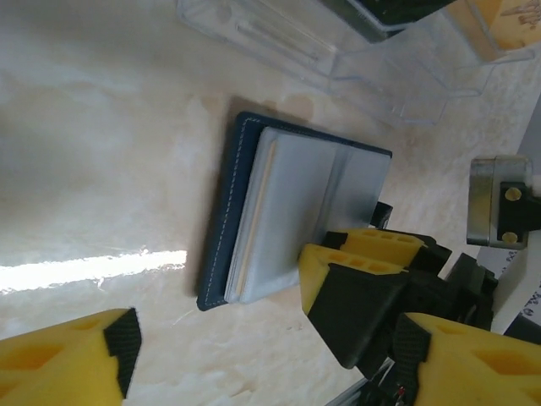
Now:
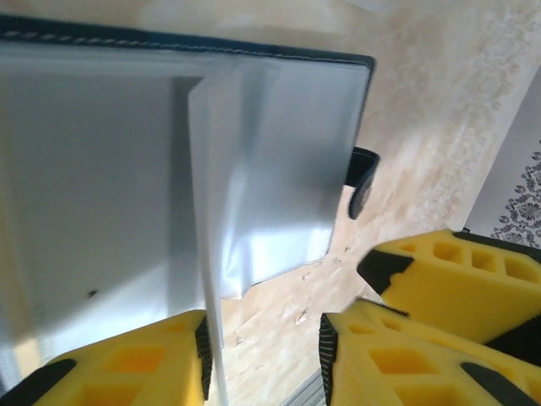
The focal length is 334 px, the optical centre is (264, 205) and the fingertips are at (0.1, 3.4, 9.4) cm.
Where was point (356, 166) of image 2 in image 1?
[378, 210]
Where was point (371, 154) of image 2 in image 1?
[388, 206]
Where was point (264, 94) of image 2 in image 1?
[347, 162]
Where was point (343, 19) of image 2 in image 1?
[381, 131]
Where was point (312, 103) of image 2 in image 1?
[366, 170]
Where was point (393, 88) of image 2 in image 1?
[405, 170]
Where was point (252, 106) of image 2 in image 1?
[341, 168]
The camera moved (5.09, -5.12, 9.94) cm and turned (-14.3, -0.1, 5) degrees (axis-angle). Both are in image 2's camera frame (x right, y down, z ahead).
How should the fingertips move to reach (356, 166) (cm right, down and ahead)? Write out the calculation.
In image 1: (378, 210)
Lens distortion: small
Corrected for the turn = (378, 210) rotated by (14.3, 0.1, -5) degrees = (379, 115)
Shift in y = 115 − 166 = -51 px
Pixels from centre = 115 − 205 = -90 px
Depth = (focal length × move down − pixels from centre × move ahead) ÷ shift = (334 × (-5.12) − (-90) × 9.94) ÷ (-51) = (-1710.08 − (-894.6)) ÷ (-51) = -815.48 ÷ (-51) = 16.0 cm
Right of the camera = (x − centre x) × depth ÷ focal length = (356 − 264) × 16.0 ÷ 334 = 4.4 cm
Down from the camera = (y − centre y) × depth ÷ focal length = (166 − 205) × 16.0 ÷ 334 = -1.9 cm
From the fingertips = (right, down, depth) − fingertips = (4.4, -1.9, 16.0) − (0.1, 3.4, 9.4) = (4.3, -5.3, 6.6) cm
Would closing now pinch that exact spot? no
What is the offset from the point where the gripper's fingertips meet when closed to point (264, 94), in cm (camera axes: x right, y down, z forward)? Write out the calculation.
In image 1: (347, 162)
Lens distortion: small
Corrected for the turn = (347, 162) rotated by (14.3, 0.1, -5) degrees = (345, 65)
Shift in x = 345 − 264 = 81 px
Pixels from centre = 345 − 264 = 81 px
Depth = (focal length × move right − pixels from centre × move ahead) ÷ shift = (334 × 5.09 − 81 × 9.94) ÷ 81 = (1700.06 − 805.14) ÷ 81 = 894.92 ÷ 81 = 11.0 cm
Right of the camera = (x − centre x) × depth ÷ focal length = (264 − 264) × 11.0 ÷ 334 = 0.0 cm
Down from the camera = (y − centre y) × depth ÷ focal length = (94 − 205) × 11.0 ÷ 334 = -3.7 cm
From the fingertips = (right, down, depth) − fingertips = (0.0, -3.7, 11.0) − (0.1, 3.4, 9.4) = (-0.1, -7.1, 1.6) cm
Would closing now pinch that exact spot? no
